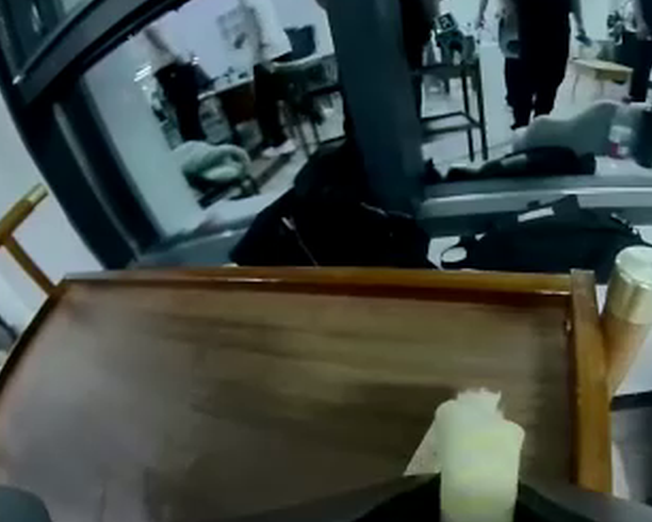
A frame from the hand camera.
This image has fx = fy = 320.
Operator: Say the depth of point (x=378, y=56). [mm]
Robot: 480 mm.
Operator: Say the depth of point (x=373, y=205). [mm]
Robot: 626 mm.
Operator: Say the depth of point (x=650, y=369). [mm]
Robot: 387 mm.
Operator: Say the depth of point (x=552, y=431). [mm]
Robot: 86 mm.
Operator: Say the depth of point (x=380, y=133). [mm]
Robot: 553 mm.
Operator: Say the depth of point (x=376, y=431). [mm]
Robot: 124 mm.
